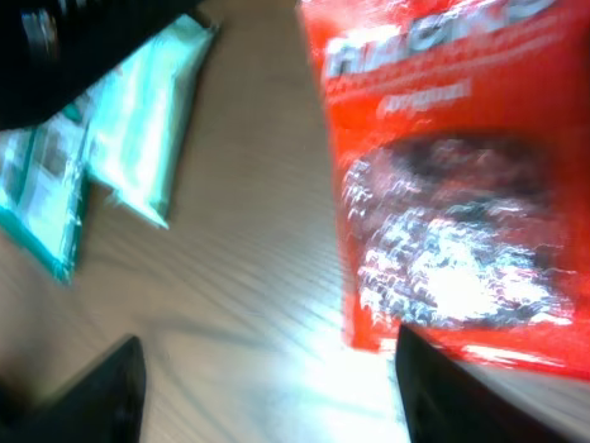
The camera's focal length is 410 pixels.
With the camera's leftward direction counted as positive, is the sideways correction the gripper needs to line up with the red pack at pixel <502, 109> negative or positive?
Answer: negative
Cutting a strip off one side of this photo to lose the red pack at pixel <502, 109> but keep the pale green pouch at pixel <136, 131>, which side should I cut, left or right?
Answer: right
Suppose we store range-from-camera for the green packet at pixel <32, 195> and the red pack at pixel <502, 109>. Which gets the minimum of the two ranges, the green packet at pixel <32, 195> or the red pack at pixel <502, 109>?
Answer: the red pack
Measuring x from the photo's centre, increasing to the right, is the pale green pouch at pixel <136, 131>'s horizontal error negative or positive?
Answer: negative
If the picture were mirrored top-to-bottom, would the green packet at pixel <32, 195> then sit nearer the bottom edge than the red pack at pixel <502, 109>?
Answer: no
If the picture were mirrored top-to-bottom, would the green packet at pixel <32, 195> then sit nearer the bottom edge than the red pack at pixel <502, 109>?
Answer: no
